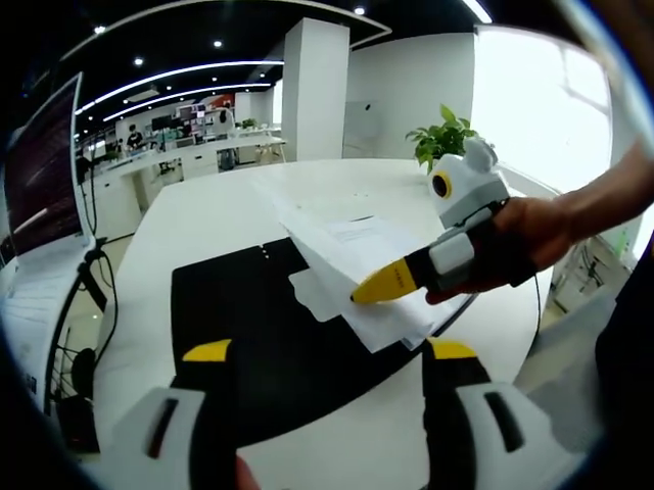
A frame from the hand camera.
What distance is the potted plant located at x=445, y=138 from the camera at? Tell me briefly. About 750 millimeters from the camera.
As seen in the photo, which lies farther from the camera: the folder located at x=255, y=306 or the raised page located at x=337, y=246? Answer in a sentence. The raised page is more distant.
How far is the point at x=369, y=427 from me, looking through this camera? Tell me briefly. 153 millimeters or so.
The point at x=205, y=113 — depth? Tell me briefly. Looks like 3632 millimeters.
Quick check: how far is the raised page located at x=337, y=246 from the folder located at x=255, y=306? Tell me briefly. Approximately 186 millimeters.
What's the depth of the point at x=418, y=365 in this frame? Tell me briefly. Roughly 213 millimeters from the viewpoint.
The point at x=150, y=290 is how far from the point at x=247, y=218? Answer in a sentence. It's about 294 millimeters.
